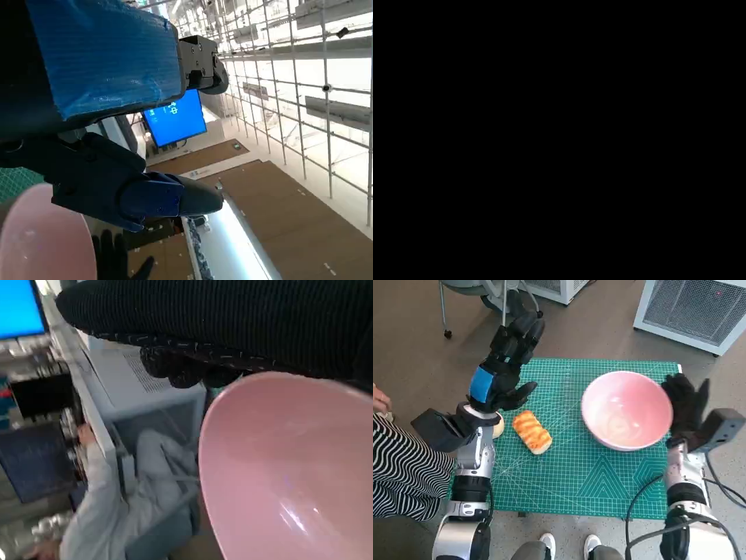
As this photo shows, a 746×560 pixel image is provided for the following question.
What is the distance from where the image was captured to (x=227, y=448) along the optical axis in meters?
0.18

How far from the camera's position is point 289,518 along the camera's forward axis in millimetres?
184

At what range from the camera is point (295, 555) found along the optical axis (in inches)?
6.94

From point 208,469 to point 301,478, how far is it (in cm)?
5.9

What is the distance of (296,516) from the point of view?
18.2 centimetres

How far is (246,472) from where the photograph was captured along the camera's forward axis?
184 mm

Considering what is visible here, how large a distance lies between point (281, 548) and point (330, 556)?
0.03 m

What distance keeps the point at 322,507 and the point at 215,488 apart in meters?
0.07

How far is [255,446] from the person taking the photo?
172mm

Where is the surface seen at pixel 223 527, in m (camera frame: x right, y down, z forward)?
(0.025, 0.074, 0.191)

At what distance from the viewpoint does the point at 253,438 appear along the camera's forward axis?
0.17 m

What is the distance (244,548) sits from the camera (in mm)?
187

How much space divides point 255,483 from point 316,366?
0.15 metres

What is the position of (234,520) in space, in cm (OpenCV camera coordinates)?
(3.3, 6.9, 18.9)

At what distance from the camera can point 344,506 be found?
0.517 ft

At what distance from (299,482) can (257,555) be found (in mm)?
56

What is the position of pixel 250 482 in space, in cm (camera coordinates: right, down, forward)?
(4.3, 4.2, 18.7)
